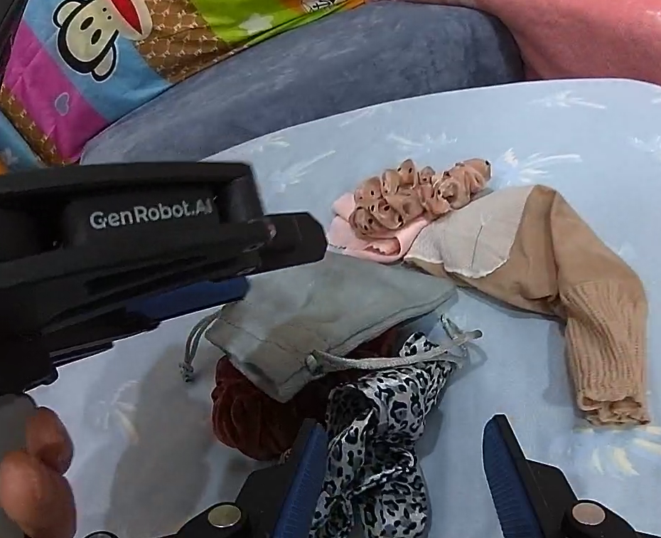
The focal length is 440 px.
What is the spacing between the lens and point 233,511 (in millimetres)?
77

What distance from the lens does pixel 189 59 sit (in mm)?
788

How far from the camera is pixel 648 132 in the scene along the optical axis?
22.7 cm

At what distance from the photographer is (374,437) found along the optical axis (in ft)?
0.40

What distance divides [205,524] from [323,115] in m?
0.55

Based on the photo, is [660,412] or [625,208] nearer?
[660,412]

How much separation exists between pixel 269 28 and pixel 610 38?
678 mm

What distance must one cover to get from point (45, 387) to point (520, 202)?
330 mm

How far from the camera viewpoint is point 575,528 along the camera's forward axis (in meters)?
0.06

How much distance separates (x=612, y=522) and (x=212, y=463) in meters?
0.16

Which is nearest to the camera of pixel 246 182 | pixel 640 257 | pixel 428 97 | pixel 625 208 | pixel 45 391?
pixel 246 182

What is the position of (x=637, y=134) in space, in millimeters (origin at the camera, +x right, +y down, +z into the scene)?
(195, -97, 228)

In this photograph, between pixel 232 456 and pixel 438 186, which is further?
pixel 438 186

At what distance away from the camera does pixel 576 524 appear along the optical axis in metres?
0.06

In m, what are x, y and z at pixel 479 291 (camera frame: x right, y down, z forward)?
(0.065, 0.009, 0.185)

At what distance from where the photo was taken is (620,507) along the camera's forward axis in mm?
101

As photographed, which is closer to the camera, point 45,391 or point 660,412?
point 660,412

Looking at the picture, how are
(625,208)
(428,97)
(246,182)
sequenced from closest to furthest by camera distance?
1. (246,182)
2. (625,208)
3. (428,97)

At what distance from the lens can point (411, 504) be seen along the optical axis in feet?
0.40

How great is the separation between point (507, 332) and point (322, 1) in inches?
35.75

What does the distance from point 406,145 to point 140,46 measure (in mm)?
699

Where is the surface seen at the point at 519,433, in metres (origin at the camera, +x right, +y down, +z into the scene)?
(0.065, 0.056, 0.135)

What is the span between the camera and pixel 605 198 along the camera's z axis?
0.650ft
